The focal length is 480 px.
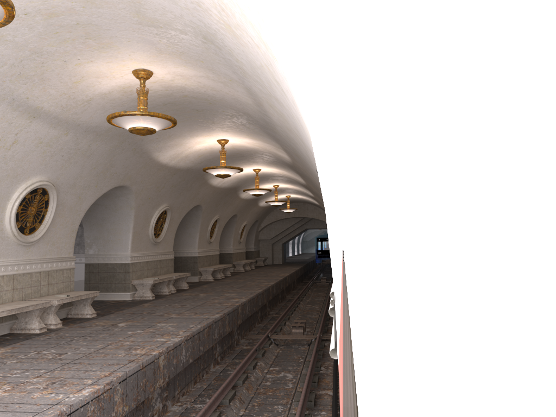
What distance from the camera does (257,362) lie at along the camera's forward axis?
32.0 feet

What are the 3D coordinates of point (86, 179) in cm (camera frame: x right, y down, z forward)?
(-389, -59, 979)

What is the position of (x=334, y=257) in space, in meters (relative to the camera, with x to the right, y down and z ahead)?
(0.29, 0.25, 2.50)

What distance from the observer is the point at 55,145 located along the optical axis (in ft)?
27.0

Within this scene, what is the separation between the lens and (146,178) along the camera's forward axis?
1218 cm

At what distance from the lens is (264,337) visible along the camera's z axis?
11.5 meters

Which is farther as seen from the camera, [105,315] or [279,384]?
[105,315]

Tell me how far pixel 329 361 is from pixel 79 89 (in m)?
6.95

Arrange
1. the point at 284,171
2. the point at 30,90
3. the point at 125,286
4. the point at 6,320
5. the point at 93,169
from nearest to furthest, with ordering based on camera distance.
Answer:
the point at 30,90
the point at 6,320
the point at 93,169
the point at 125,286
the point at 284,171

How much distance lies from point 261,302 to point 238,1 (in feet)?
40.5

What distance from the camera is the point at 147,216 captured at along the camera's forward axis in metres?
13.5

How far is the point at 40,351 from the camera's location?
6.61 metres

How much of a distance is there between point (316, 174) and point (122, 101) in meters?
3.57

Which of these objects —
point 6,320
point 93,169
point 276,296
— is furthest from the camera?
point 276,296

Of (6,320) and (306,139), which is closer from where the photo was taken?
(306,139)

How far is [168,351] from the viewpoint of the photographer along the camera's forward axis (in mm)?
6794

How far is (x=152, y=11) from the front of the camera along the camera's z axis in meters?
4.99

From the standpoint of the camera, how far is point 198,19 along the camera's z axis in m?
4.54

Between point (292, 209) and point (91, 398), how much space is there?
21.5m

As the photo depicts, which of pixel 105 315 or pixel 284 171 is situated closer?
pixel 105 315

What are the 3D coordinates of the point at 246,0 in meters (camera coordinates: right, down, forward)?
(-0.17, -1.10, 2.55)

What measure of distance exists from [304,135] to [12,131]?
4890 mm

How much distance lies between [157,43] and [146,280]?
8.08 metres
